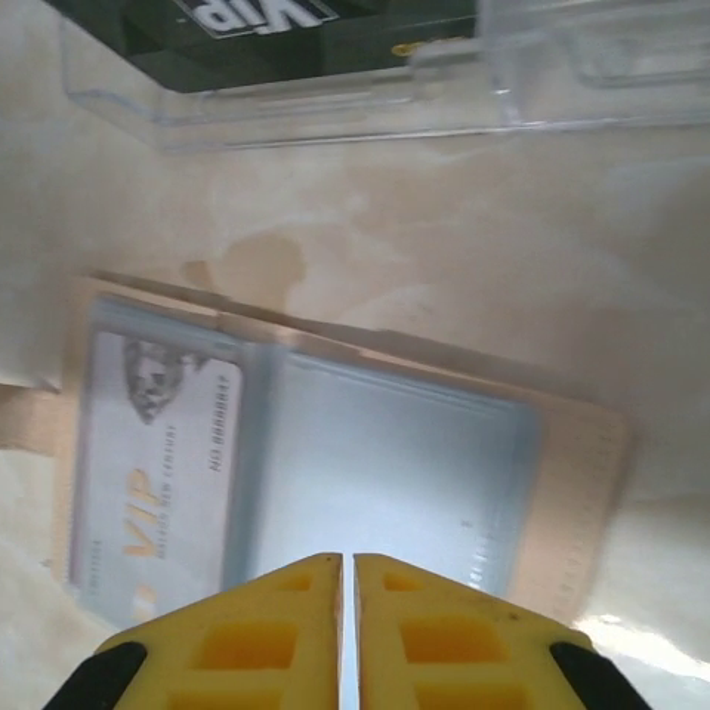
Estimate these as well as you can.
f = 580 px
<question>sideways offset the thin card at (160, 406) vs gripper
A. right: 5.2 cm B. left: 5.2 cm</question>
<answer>B</answer>
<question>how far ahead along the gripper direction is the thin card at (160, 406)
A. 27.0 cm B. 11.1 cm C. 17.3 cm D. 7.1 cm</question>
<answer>D</answer>
